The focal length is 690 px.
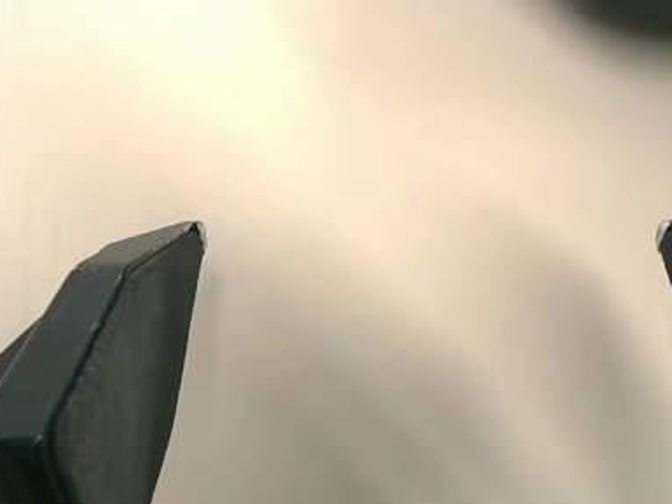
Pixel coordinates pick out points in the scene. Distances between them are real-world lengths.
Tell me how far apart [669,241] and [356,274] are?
0.178 feet

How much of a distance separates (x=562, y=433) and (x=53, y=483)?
78 mm

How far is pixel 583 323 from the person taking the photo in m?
0.117

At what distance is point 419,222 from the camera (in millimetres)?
133

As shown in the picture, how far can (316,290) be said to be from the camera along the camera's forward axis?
4.94 inches

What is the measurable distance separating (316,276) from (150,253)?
0.154 feet

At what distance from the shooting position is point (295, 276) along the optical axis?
0.415ft

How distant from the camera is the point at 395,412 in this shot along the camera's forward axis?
0.382ft

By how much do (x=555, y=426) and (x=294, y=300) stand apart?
4.9 centimetres

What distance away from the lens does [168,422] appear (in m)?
0.088

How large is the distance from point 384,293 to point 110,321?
0.205 ft

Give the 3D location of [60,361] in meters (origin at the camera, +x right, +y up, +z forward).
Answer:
(-0.026, -0.010, 0.066)

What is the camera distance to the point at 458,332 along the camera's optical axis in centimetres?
12.0

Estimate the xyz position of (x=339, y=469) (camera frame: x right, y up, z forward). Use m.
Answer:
(0.001, -0.034, 0.111)

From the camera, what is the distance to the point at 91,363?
0.067 metres

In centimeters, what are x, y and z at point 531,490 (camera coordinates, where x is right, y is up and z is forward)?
(3.1, -3.8, 10.9)

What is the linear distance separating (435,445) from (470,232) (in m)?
0.040

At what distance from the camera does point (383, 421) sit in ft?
0.377
